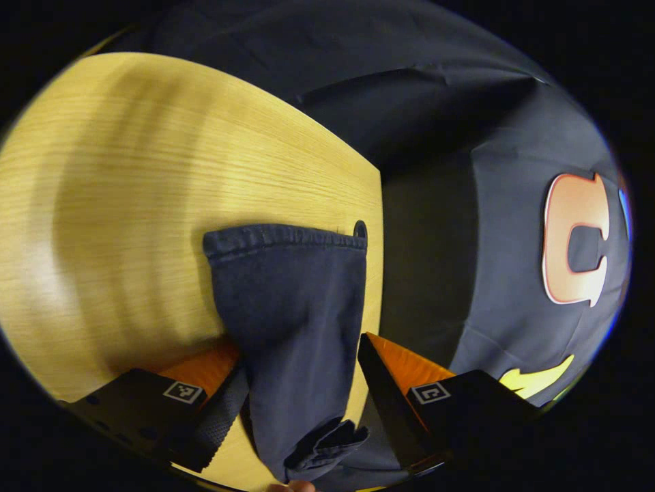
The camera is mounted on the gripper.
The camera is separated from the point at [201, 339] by 10.8 centimeters.
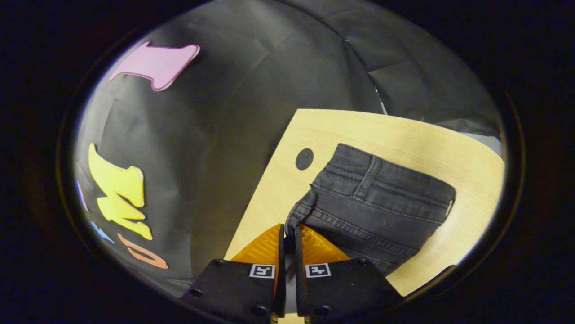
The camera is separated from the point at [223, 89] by 24.5 centimeters.
